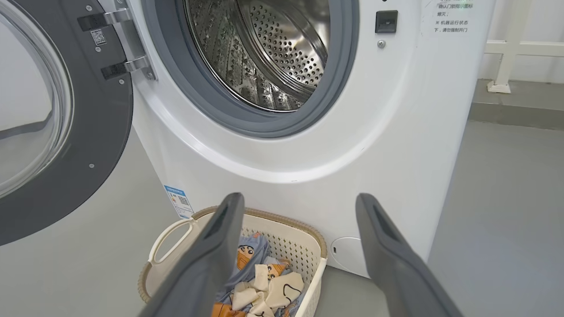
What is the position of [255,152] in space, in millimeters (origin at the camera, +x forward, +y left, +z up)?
(482, 45, 10)

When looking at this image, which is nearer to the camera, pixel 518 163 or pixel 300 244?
pixel 300 244

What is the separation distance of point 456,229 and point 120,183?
3.106ft

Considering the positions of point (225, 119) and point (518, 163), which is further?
point (518, 163)

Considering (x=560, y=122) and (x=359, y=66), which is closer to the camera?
(x=359, y=66)

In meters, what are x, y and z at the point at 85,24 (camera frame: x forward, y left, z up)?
(0.389, 0.275, 0.187)

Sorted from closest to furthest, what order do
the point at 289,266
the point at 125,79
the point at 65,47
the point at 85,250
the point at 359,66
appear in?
the point at 359,66, the point at 65,47, the point at 125,79, the point at 289,266, the point at 85,250

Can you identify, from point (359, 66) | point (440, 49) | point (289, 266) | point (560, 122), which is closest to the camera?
point (440, 49)

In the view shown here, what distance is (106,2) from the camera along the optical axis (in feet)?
1.36

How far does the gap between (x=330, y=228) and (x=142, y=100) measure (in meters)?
0.41

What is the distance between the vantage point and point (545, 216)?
0.59 m

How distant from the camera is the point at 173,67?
45.3cm

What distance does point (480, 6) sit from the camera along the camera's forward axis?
0.22 meters

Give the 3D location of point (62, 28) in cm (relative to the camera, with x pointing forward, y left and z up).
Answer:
(37.1, 29.4, 17.4)

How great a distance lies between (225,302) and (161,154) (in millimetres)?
322

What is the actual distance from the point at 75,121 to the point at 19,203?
0.479 ft

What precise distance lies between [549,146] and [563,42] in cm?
33.0

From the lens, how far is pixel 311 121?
390 millimetres

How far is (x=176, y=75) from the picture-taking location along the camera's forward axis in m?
0.46

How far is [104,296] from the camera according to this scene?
58.5cm

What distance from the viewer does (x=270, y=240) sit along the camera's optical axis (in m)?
0.55

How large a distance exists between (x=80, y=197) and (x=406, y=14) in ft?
1.76

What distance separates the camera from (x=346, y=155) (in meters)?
0.39
